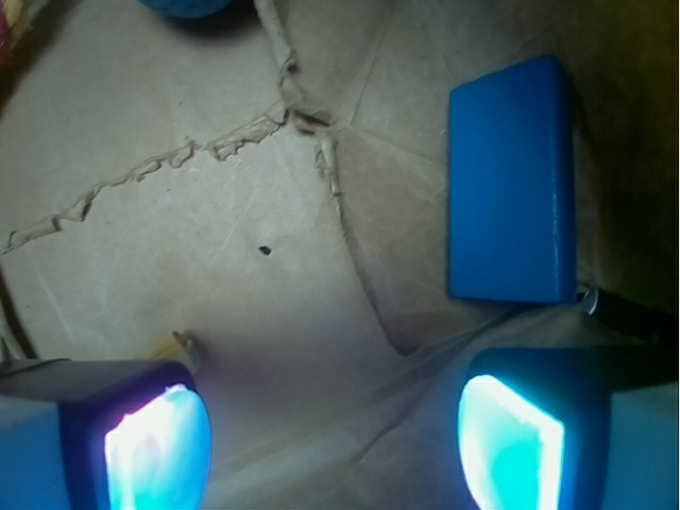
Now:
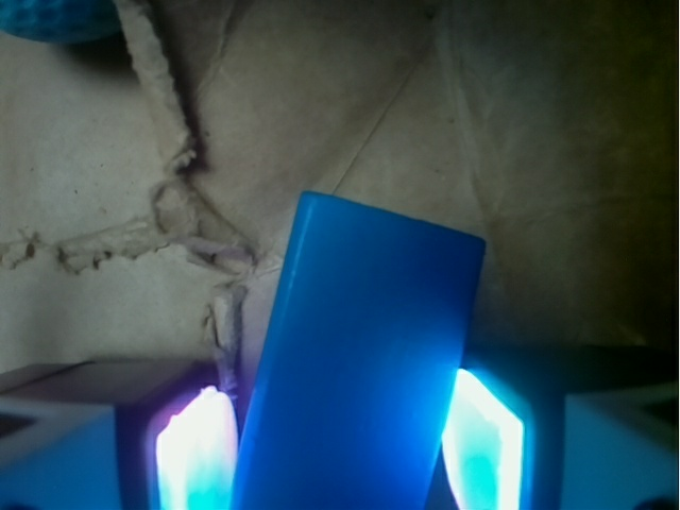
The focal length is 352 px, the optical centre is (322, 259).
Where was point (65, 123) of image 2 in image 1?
[195, 72]
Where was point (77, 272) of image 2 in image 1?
[224, 158]
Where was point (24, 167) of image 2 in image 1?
[174, 102]
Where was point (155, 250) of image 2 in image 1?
[271, 134]
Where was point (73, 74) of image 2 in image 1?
[193, 41]
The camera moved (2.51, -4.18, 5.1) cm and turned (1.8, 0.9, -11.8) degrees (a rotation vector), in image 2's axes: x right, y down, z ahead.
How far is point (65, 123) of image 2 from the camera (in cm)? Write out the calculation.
In image 1: (195, 72)
Lens distortion: too large to triangulate
Estimated depth ≈ 7.6 cm
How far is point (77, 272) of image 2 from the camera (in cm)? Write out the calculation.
In image 1: (224, 158)
Lens distortion: too large to triangulate
Estimated depth ≈ 7.6 cm
